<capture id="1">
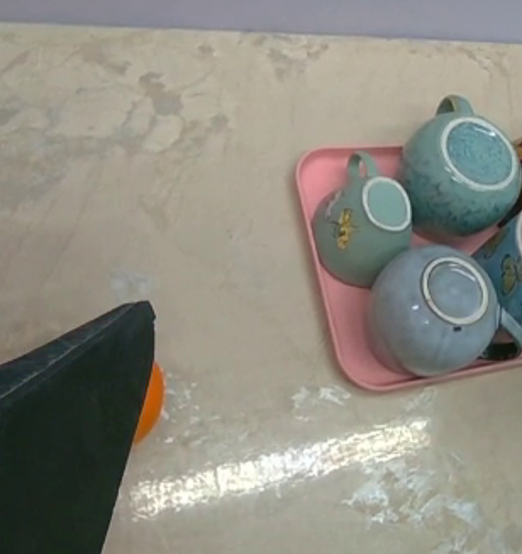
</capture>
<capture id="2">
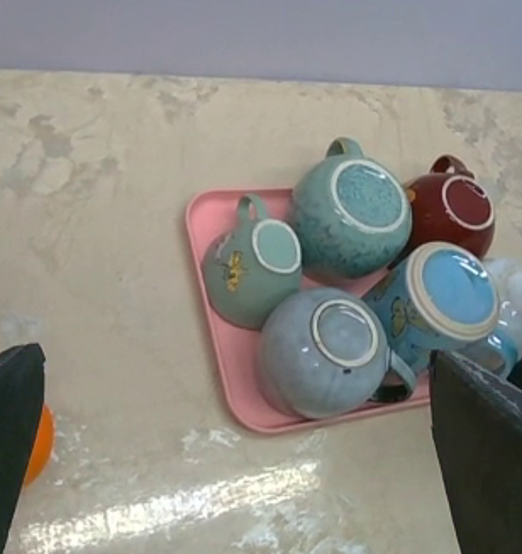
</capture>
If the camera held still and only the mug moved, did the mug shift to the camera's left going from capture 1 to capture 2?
yes
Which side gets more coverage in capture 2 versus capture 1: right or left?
right
